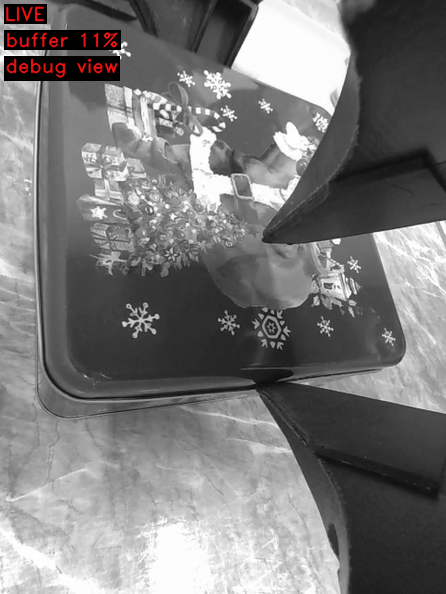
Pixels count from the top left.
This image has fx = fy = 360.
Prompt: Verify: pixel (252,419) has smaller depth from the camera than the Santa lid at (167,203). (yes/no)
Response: no

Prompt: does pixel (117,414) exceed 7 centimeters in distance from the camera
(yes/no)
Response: yes

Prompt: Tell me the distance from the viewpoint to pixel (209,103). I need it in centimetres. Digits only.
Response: 17.5

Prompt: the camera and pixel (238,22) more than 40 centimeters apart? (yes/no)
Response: no

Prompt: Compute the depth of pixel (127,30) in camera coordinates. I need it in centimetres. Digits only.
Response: 16.4

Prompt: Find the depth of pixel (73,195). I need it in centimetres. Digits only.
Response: 12.1

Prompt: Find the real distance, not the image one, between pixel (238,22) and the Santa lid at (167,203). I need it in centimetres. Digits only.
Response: 14.5

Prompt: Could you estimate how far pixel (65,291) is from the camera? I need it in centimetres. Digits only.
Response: 10.9

